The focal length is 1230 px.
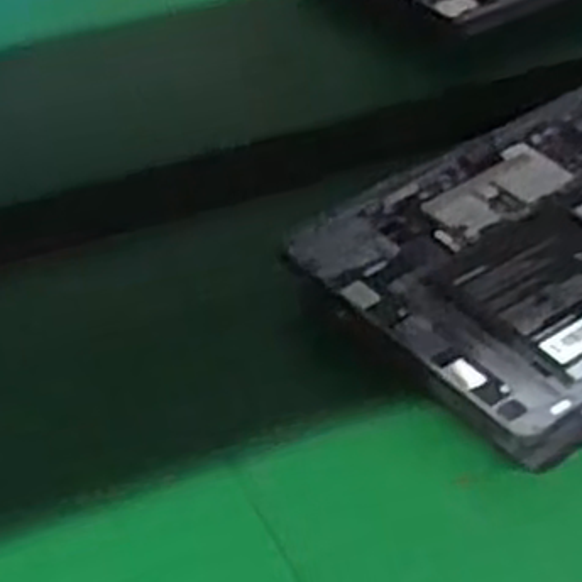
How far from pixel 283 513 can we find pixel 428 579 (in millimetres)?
67

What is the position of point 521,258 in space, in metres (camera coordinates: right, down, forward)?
(0.112, -0.015, 0.604)

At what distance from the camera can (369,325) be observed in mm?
565

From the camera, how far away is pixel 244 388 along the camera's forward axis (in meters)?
0.560

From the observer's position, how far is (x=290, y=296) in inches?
22.91

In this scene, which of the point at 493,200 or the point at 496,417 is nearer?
the point at 496,417

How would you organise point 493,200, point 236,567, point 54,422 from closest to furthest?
point 236,567 < point 54,422 < point 493,200

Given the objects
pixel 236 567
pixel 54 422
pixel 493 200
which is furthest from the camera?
pixel 493 200

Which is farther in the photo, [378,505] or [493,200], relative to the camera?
[493,200]

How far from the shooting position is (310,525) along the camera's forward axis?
0.507m

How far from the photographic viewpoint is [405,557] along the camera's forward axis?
494 millimetres

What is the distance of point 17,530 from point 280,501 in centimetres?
11.1

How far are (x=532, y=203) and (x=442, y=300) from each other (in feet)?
0.307

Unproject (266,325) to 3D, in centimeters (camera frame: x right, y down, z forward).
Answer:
(-1.1, 1.7, 57.5)

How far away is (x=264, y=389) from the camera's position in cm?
55.9

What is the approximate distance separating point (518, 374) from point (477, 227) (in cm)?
10.4

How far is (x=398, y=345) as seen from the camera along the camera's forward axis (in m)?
0.554

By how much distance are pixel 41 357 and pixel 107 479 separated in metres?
0.073

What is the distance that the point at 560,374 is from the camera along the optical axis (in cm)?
54.5

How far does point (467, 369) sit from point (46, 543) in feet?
0.643

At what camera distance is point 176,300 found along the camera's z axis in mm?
585

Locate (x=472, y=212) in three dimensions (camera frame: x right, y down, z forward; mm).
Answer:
(92, -39, 630)

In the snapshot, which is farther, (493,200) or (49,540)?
(493,200)
